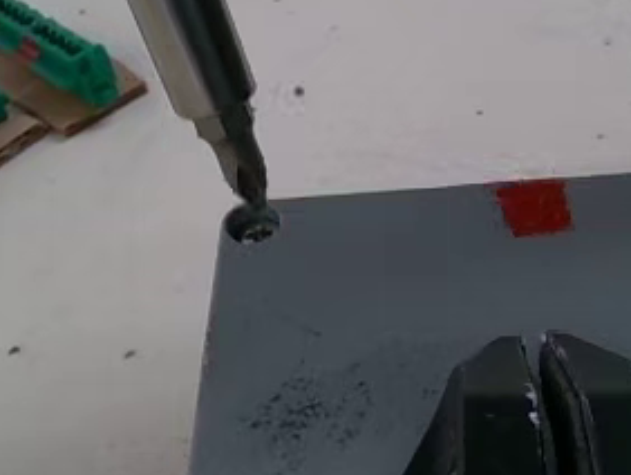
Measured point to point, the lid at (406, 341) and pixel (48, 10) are 20.9 cm apart.
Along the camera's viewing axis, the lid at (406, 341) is 10.8 cm out.
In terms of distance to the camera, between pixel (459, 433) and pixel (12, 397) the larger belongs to pixel (12, 397).
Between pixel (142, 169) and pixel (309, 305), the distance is 12.1 cm.
